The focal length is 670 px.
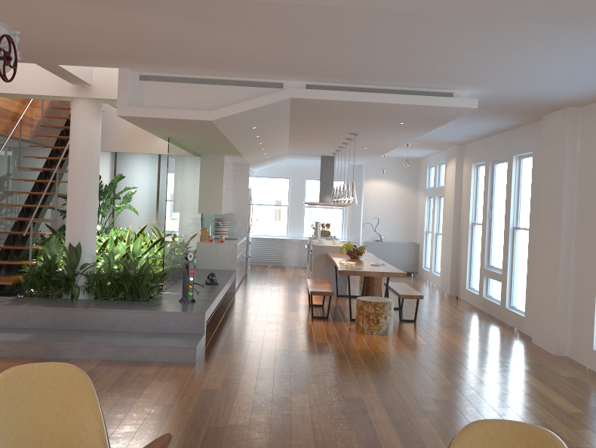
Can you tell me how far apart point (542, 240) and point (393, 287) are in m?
2.52

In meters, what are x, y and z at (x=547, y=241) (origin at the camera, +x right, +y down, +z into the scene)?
(2.86, 0.20, 7.55)

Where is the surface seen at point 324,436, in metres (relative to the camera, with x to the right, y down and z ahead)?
(0.17, 1.40, 4.45)

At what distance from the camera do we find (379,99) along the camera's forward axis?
6346mm

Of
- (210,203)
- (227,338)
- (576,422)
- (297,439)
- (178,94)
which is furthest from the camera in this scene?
(210,203)

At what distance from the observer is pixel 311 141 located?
1068cm

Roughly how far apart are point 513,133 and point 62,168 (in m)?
6.37

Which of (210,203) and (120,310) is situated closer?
(120,310)

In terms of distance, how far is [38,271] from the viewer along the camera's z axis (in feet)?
24.3

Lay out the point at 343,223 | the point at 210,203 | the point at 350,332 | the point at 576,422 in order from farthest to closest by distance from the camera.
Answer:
the point at 343,223, the point at 210,203, the point at 350,332, the point at 576,422

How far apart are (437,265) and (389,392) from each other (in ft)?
28.1

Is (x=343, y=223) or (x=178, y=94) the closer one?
(x=178, y=94)

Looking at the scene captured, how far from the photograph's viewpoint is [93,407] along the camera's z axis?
310 centimetres

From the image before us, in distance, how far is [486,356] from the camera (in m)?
7.06

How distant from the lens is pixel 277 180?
16410 mm

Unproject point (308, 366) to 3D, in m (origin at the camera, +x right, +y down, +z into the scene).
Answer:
(0.10, 1.34, 6.35)

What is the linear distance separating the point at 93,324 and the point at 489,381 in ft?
12.8

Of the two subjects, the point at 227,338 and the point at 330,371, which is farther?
the point at 227,338

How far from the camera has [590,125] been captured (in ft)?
22.4

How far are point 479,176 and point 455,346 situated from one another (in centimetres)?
448

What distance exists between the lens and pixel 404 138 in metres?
9.50

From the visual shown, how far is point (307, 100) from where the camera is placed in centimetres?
643

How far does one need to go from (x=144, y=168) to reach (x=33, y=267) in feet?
15.0
